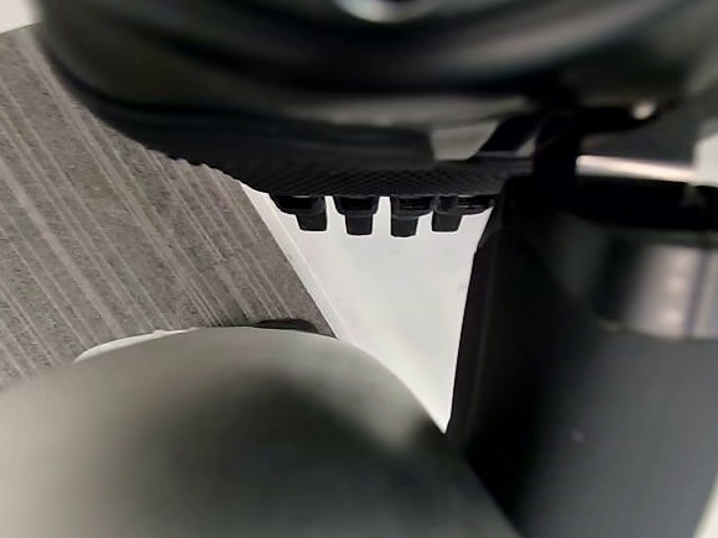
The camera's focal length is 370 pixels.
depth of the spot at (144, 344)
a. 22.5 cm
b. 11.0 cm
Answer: b.
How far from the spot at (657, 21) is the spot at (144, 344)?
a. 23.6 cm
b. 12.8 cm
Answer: b.
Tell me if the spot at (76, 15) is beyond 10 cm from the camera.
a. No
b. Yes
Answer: a.
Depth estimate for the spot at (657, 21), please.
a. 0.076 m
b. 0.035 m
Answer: b.
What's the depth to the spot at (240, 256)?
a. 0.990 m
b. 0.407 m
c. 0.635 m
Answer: c.
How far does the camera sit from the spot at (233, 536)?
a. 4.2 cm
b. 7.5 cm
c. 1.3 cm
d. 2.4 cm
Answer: a.
